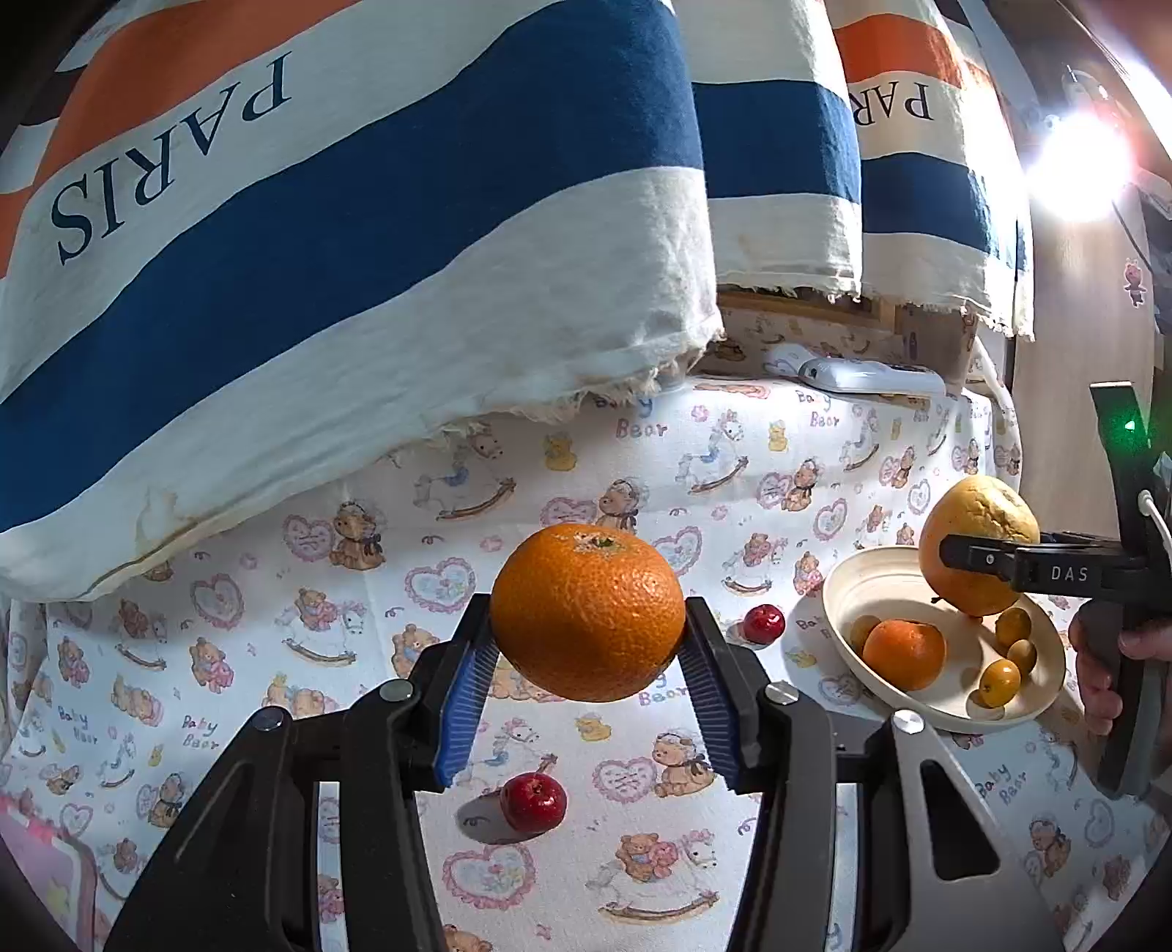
**Coming at the large yellow fruit at pixel <958, 586> from the side opposite the orange at pixel <587, 606>: is that the right or left in the camera image?**
Right

**Which of the small red fruit at pixel <531, 798> or the large yellow fruit at pixel <958, 586> does not have the other one to its right, from the camera's view?**
The large yellow fruit

**If something moved straight from the lens to each object at the same pace, which trip, to the large yellow fruit at pixel <958, 586> or the orange at pixel <587, 606>, would be quicker?**
The orange

